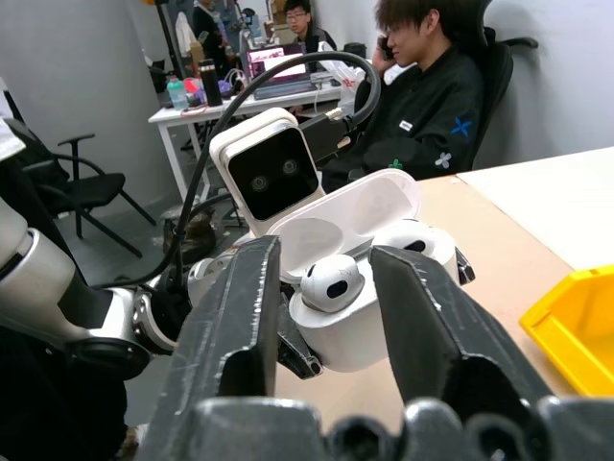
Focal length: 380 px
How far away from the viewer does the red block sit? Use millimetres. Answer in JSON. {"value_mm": null}
seated white earbud visible? Answer in JSON. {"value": true}
